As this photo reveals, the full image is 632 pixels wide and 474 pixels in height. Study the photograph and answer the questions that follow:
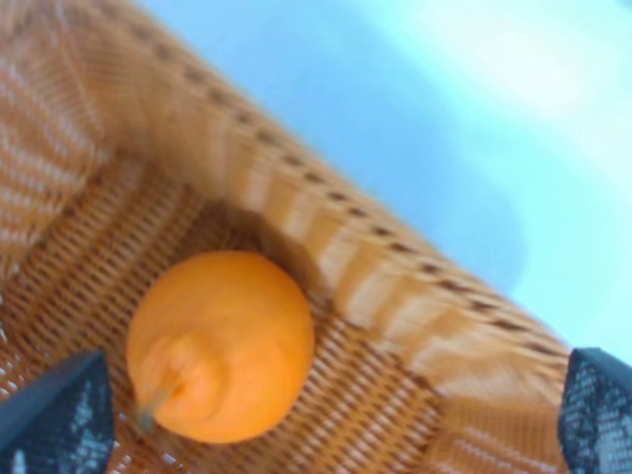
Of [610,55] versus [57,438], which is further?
[610,55]

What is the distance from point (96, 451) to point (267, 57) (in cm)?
24.1

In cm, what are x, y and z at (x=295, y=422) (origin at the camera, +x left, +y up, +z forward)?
(1.1, -9.2, 30.0)

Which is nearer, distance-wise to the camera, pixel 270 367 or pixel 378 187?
pixel 270 367

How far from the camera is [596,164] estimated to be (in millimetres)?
323

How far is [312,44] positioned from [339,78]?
0.074 ft

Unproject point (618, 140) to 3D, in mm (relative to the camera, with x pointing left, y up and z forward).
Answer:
(-160, 52, 324)

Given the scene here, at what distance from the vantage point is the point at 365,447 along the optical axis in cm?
29.9

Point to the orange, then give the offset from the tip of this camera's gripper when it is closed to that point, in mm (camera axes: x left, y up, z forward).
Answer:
(222,345), offset (40, -12, 117)

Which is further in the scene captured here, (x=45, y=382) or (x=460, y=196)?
(x=460, y=196)

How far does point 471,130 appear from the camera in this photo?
0.319 metres

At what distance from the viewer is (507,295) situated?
1.044 feet

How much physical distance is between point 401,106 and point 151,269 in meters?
0.154

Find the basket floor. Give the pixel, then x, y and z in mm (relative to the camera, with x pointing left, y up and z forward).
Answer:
(90, 237), at (113, 0, 300)

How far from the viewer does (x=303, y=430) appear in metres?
0.300

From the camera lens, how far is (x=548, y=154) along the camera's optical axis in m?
0.321

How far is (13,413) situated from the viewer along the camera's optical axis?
0.299 feet

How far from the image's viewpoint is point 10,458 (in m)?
0.090
